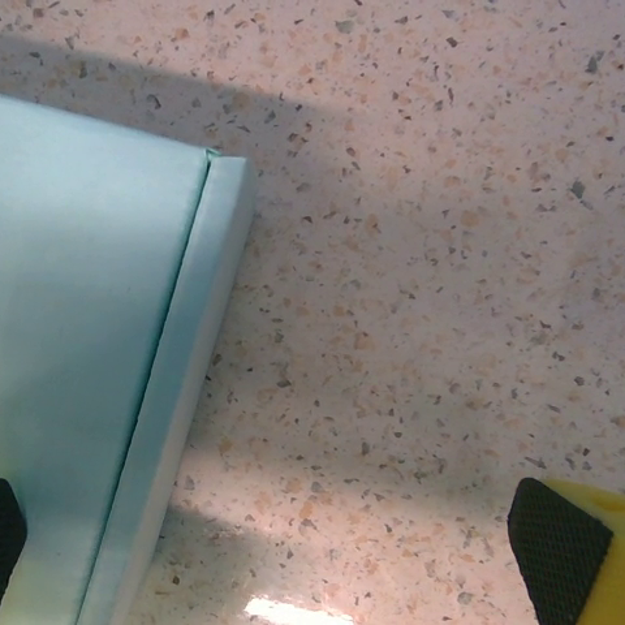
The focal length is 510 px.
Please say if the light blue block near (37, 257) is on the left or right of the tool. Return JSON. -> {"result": "left"}
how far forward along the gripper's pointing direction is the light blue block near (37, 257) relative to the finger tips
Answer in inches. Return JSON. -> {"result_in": 0.8}
